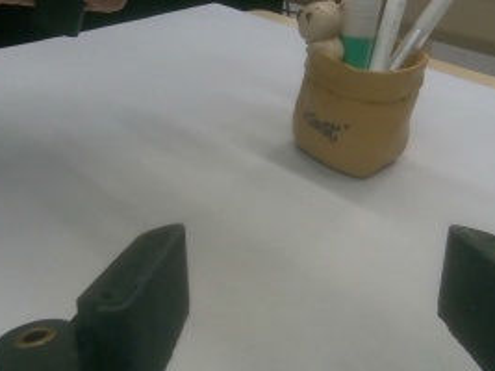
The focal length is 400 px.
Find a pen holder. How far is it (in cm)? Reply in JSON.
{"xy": [355, 102], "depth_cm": 25.1}
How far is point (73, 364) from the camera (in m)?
0.058
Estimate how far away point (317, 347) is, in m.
0.185
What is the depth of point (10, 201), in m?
0.252
